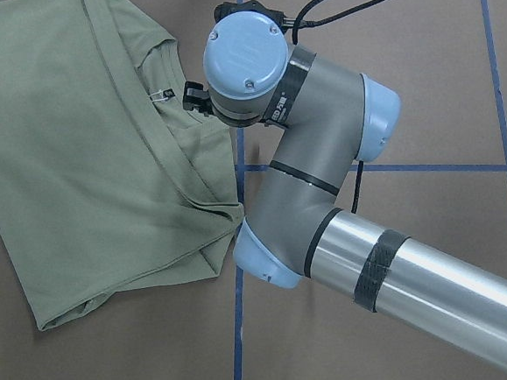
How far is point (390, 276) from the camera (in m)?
0.545
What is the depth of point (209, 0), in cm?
101.1
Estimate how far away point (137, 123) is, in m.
0.914
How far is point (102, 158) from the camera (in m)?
0.893
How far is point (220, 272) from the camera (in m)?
0.836
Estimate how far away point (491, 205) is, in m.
0.886
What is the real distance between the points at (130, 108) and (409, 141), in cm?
42.1
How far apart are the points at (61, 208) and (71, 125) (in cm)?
14.4
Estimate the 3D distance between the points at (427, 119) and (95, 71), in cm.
51.5
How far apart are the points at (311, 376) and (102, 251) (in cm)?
32.5
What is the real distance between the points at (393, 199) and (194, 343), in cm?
35.2
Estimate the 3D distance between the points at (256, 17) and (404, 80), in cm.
47.0
